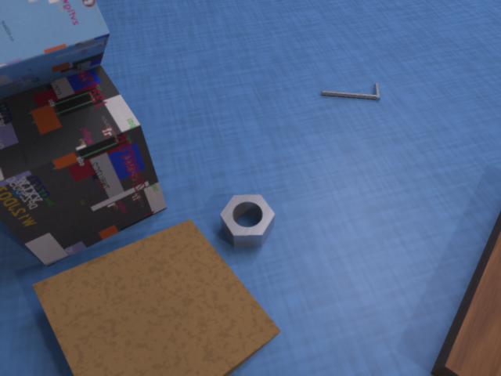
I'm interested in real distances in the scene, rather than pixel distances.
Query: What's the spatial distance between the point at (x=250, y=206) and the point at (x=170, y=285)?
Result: 75 mm
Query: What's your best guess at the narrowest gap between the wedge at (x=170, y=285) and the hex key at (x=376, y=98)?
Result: 174 mm
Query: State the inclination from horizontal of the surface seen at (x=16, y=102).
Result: 0 degrees
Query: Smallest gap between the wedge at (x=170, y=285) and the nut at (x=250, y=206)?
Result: 11 mm
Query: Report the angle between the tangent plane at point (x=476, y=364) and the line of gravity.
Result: 90 degrees
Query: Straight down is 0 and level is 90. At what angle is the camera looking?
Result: 37 degrees
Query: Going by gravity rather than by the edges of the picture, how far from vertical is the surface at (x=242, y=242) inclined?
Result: 0 degrees
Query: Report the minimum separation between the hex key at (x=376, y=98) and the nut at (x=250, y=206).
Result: 139 mm
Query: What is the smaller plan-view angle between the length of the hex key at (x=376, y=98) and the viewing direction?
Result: 83 degrees
